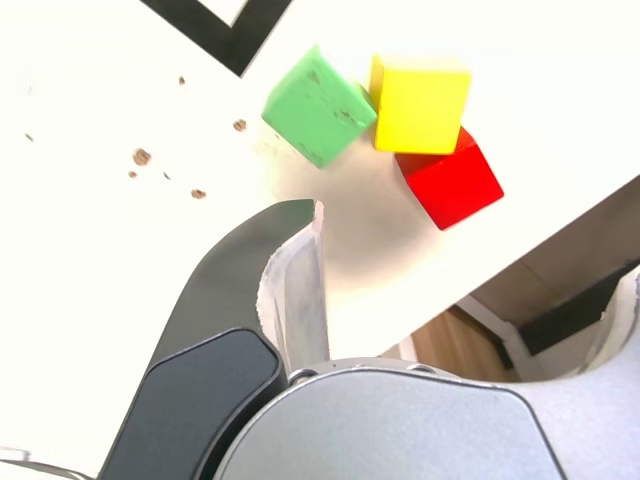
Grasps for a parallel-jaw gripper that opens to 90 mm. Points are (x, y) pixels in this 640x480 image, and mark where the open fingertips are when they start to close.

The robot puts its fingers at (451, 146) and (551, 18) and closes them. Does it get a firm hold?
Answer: No

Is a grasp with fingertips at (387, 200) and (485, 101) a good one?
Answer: Yes

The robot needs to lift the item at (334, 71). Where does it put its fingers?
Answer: [[371, 153], [456, 29]]

